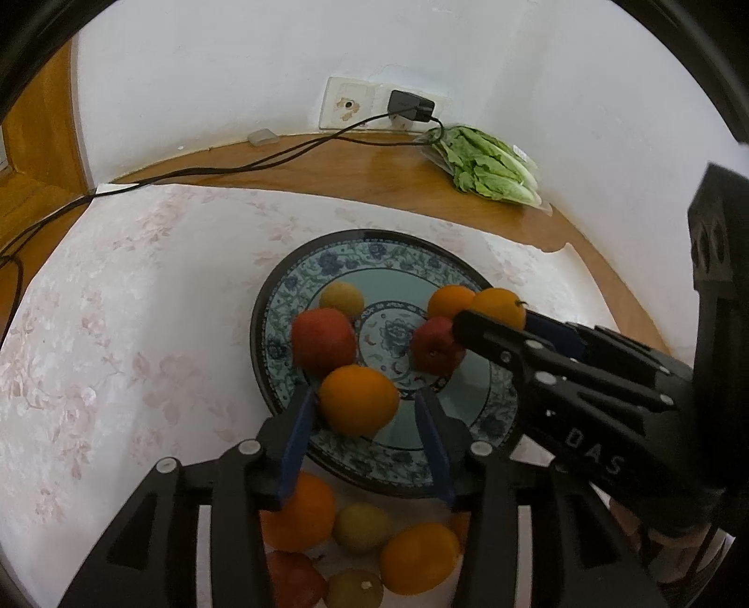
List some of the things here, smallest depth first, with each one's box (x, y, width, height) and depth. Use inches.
1. yellow-green round fruit: [332, 503, 60, 51], 3.7 in
2. red apple: [291, 308, 66, 70], 5.1 in
3. red apple: [411, 317, 54, 59], 5.8 in
4. yellow-green round fruit: [319, 281, 46, 39], 6.2 in
5. blue floral plate: [250, 230, 270, 268], 7.9 in
6. white wall socket: [319, 77, 131, 55], 13.3 in
7. green lettuce: [432, 126, 110, 81], 13.5 in
8. black power adapter: [388, 90, 47, 33], 13.6 in

